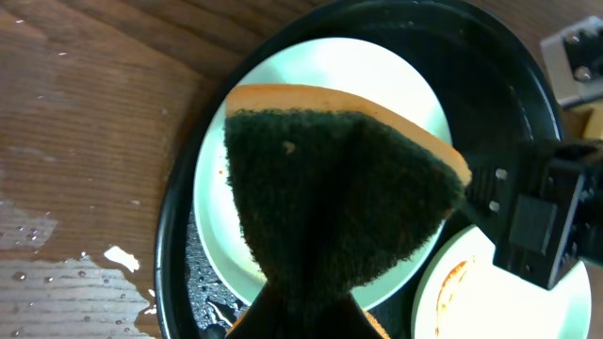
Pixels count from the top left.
Give me the depth of pixel [127, 41].
(1) 8.0 cm
(2) 16.4 cm
2
Give me the depth of pixel [441, 105].
(1) 35.9 cm
(2) 24.2 cm
2
Give me the depth of pixel [168, 66].
(1) 80.4 cm
(2) 8.0 cm
(3) 17.3 cm
(4) 37.3 cm
3
